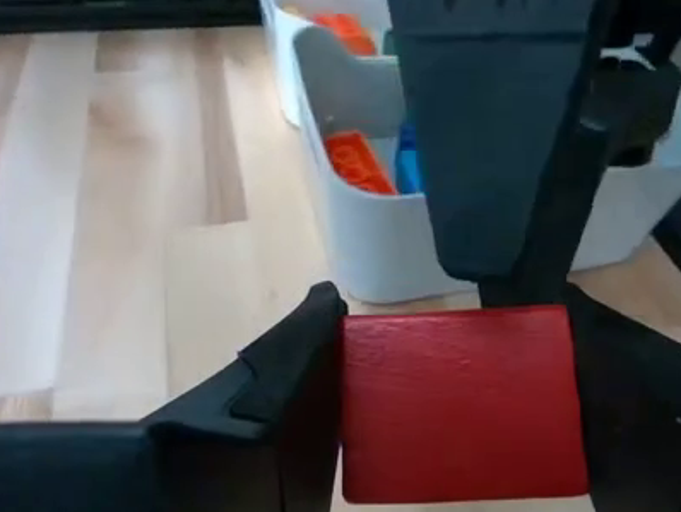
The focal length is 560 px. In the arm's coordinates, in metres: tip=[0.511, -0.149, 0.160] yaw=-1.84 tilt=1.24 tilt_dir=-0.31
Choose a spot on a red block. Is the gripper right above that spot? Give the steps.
Red block: at (466, 403)
Spot straight below the gripper: (444, 314)
Error right in the image ≈ -0.001 m
Error up in the image ≈ -0.027 m
Image right, in the arm's axes = (cos(yaw), sin(yaw)) = (cos(-1.84), sin(-1.84)) = (-0.266, -0.964)
Image up, in the arm's axes = (-sin(yaw), cos(yaw)) = (0.964, -0.266)
Move = error right * image right + error up * image up = -0.001 * (-0.266, -0.964) + (-0.027) * (0.964, -0.266) = (-0.026, 0.008) m
Goal = tip + move = (0.511, -0.149) + (-0.026, 0.008) = (0.485, -0.141) m
Distance to move = sqrt((-0.026)^2 + 0.008^2) = 0.027 m
Lined up (within 0.02 m)? 0.027 >= 0.02, so no
